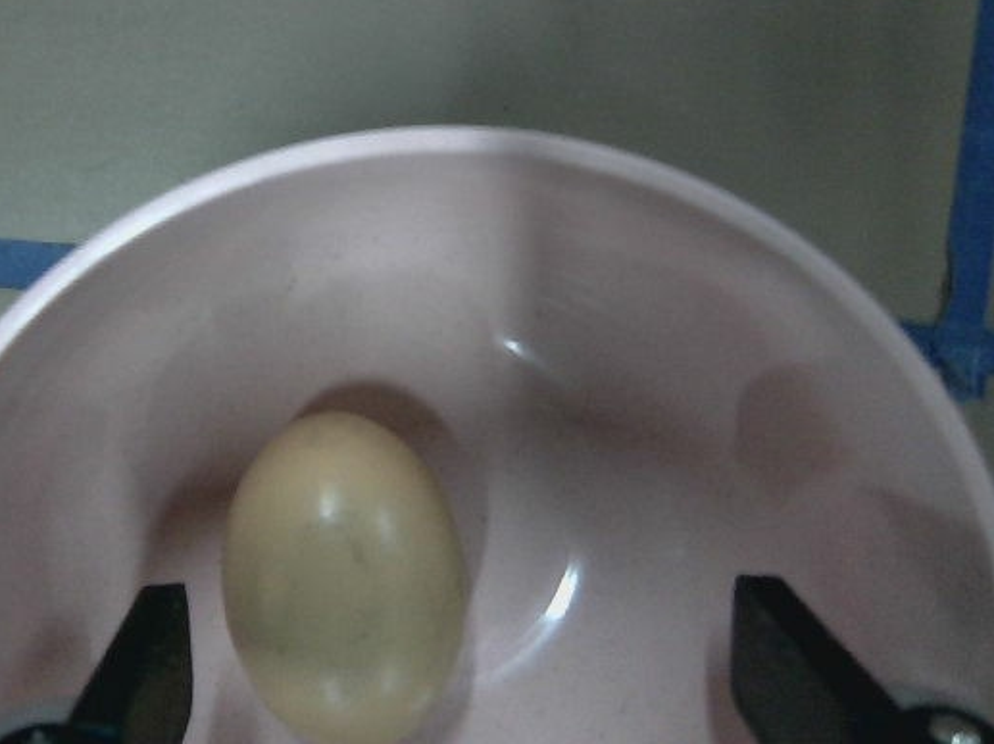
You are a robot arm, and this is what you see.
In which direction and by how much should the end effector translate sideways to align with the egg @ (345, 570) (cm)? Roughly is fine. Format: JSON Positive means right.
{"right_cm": -2}
